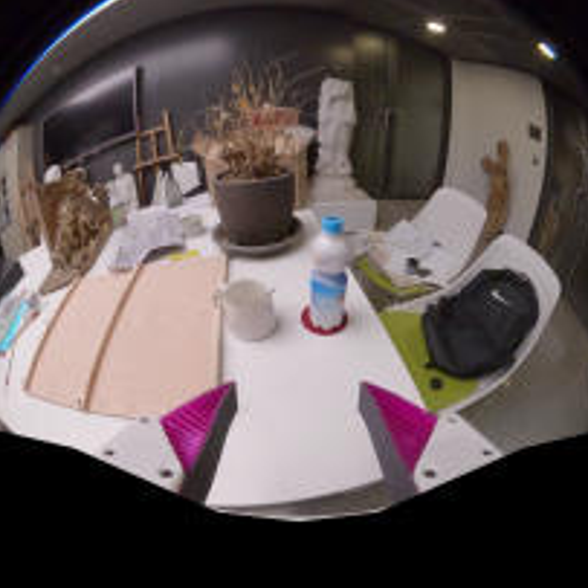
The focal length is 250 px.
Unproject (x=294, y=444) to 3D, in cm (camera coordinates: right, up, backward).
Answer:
(-0.1, -20.6, -30.2)

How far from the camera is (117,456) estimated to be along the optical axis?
5.9 centimetres

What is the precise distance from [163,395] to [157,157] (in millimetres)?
2576

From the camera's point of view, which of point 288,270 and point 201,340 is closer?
point 201,340

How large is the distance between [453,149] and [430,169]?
23.86 inches

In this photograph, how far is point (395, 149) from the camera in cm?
287.8

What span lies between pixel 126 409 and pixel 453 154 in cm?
453.2

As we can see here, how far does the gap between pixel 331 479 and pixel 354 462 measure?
4.0cm

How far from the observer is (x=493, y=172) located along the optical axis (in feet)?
6.99

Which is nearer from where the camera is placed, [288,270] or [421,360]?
[288,270]

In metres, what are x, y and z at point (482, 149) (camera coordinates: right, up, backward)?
(2.686, 2.075, -2.352)

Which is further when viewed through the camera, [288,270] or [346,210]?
[346,210]

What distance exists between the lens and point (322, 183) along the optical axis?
225.0 cm

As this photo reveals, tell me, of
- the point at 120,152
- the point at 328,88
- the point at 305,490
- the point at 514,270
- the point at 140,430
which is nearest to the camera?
the point at 140,430

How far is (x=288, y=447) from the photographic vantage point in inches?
11.77

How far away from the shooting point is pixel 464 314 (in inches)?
27.93

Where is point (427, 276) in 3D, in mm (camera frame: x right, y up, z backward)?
(595, 77, -1021)

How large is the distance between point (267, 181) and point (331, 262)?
309 mm

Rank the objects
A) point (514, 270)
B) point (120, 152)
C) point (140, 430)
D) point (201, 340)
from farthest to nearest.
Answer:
point (120, 152) → point (514, 270) → point (201, 340) → point (140, 430)

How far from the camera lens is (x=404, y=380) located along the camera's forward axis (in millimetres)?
373

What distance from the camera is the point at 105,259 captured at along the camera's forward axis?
2.348ft

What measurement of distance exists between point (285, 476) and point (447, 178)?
4.47 m

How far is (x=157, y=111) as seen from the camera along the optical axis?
1.76 meters
